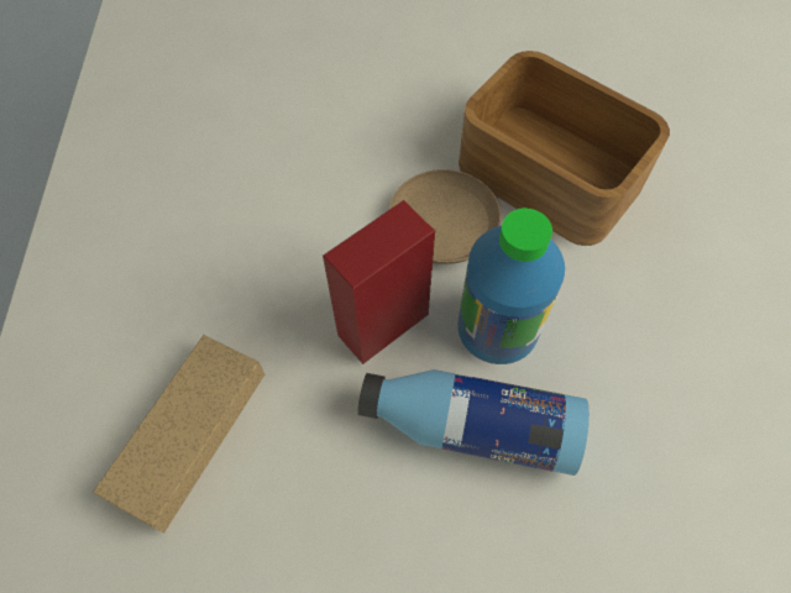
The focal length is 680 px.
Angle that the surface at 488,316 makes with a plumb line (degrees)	0 degrees
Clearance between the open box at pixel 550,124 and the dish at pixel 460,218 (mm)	4 mm
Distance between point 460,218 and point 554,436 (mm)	210 mm
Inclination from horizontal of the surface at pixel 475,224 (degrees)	0 degrees
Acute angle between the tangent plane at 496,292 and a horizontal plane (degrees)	56 degrees
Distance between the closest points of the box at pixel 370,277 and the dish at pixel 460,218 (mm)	25 mm
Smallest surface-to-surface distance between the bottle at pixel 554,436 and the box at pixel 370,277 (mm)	18 mm
